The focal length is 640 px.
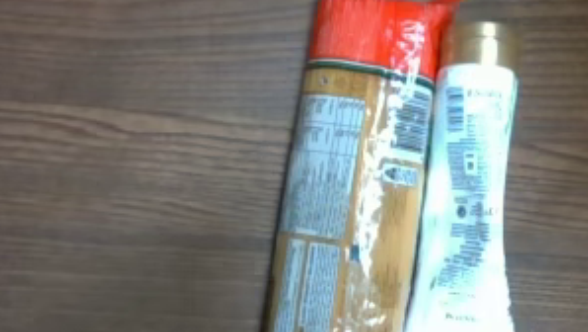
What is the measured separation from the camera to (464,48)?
364 millimetres

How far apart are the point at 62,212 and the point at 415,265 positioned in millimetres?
209

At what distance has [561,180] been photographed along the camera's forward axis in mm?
401

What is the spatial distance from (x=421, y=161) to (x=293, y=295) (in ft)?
0.350

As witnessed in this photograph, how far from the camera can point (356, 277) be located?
0.358m

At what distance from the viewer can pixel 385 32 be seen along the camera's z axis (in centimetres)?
37.0

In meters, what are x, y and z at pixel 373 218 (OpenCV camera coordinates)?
(0.046, 0.030, 0.361)

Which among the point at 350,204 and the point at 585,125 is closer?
the point at 350,204

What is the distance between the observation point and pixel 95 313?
39.6 cm

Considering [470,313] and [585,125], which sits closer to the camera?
[470,313]

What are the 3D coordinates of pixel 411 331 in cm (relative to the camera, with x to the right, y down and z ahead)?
(7.0, 9.9, 37.4)

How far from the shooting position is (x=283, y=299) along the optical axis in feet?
1.203

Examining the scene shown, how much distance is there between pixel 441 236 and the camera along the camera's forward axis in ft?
1.194

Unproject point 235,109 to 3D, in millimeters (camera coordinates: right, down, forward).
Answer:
(-33, -33, 406)

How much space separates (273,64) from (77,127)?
0.391ft

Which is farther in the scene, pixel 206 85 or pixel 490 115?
pixel 206 85

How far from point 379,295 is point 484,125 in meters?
0.113

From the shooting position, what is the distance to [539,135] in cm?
40.3

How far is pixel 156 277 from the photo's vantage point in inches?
15.65

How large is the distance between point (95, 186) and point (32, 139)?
0.044 meters

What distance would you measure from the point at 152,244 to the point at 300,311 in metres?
0.100
